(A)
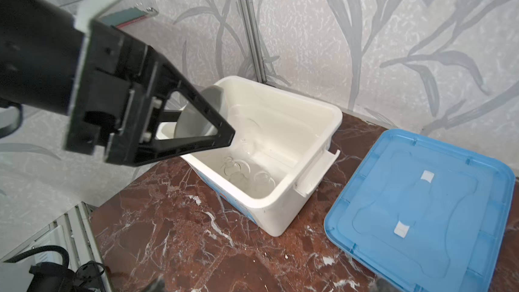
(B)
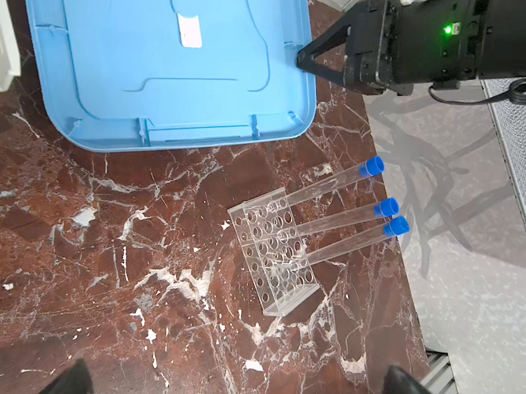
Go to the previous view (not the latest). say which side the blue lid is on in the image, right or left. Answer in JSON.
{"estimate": "right"}
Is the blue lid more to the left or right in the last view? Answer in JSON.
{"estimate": "left"}
